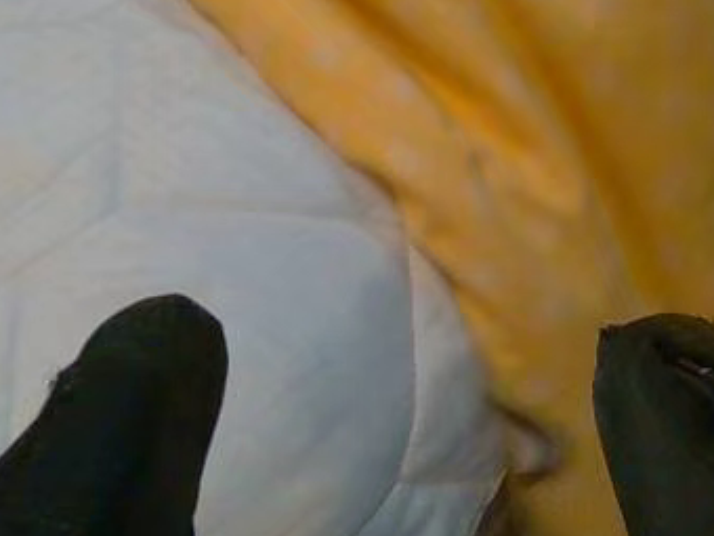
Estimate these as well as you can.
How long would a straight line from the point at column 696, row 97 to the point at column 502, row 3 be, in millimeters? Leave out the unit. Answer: 83
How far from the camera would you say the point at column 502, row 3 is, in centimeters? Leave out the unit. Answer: 27.8
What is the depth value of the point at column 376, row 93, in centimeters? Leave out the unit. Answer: 28.1
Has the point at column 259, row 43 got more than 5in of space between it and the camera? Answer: Yes.
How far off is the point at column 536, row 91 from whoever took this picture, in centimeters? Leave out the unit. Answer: 28.4
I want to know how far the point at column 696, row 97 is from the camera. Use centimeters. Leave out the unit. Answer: 30.7
